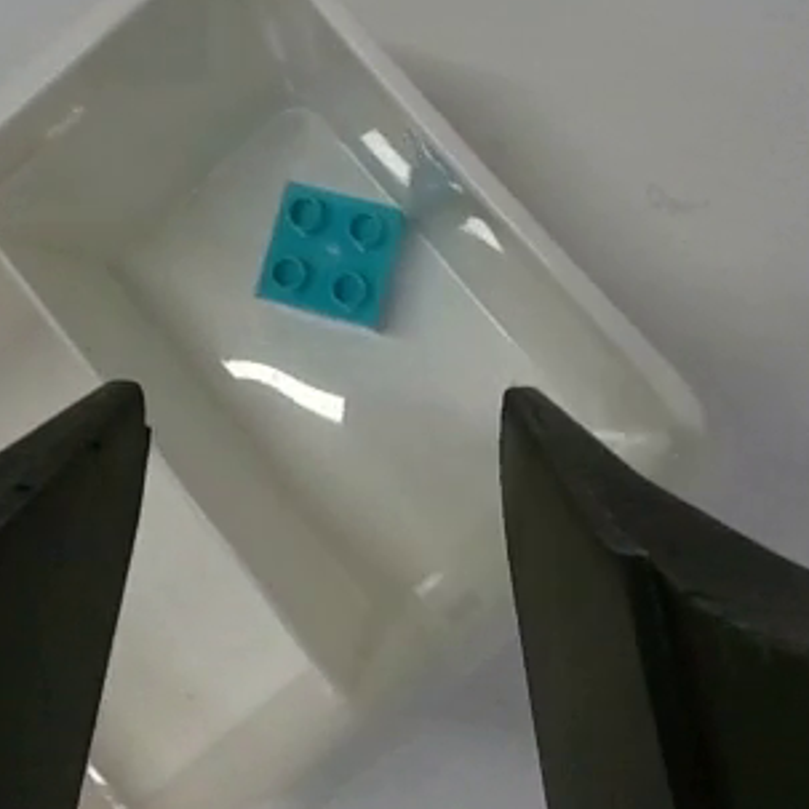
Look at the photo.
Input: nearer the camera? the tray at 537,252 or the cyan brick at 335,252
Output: The tray.
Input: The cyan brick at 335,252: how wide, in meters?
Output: 0.034 m.
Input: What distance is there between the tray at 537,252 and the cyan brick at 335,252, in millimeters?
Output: 85 mm.
